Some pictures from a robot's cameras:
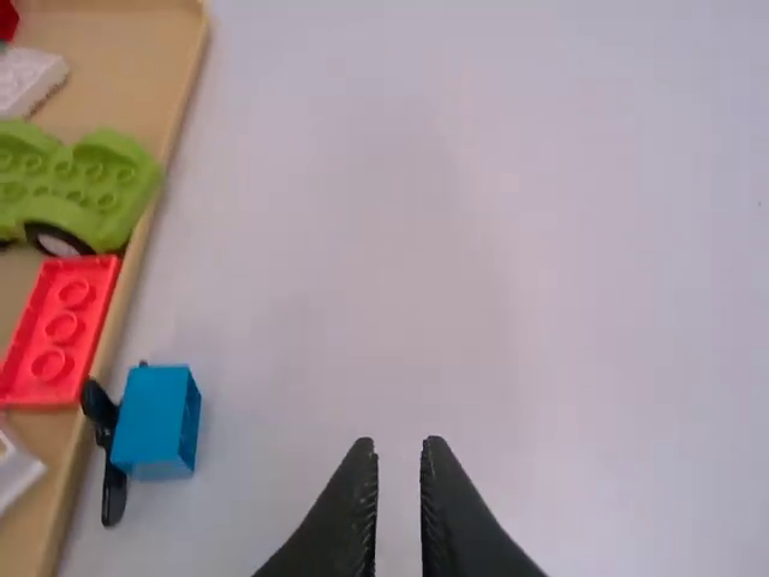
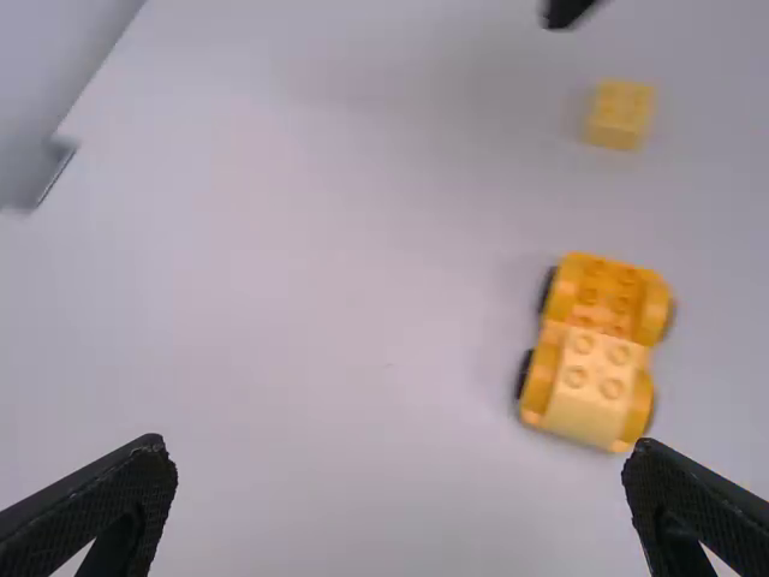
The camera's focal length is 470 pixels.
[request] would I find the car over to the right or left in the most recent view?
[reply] right
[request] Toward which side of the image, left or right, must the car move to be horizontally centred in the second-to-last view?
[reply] right
